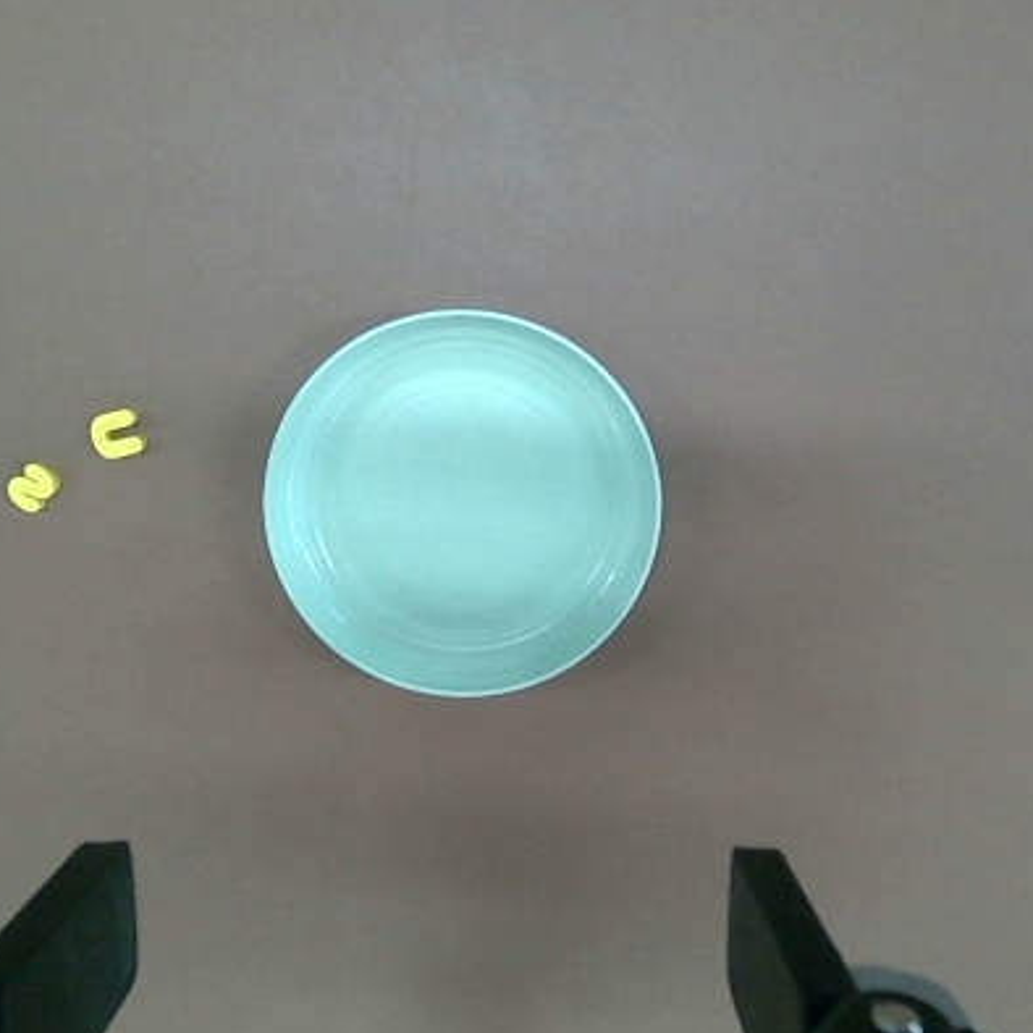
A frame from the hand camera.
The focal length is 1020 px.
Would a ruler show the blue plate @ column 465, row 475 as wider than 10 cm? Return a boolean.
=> True
